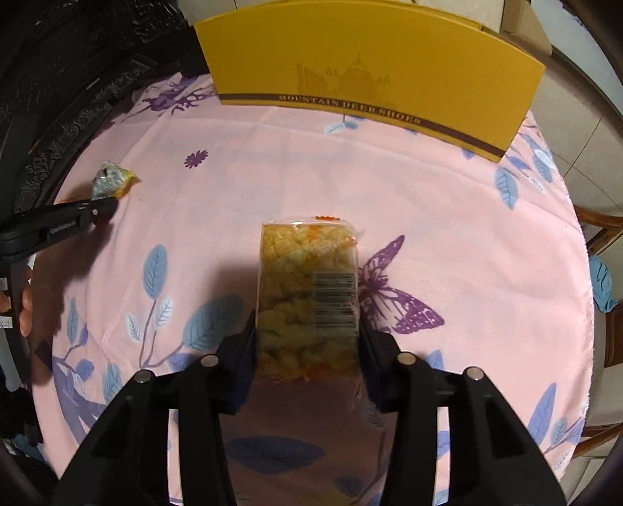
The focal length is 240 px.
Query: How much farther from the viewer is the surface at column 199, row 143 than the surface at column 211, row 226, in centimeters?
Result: ~5.0 cm
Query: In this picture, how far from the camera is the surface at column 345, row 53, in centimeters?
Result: ~14.3 cm
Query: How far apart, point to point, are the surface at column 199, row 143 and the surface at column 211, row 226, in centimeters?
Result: ~11.6 cm
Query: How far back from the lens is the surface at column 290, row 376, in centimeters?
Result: ~9.2 cm
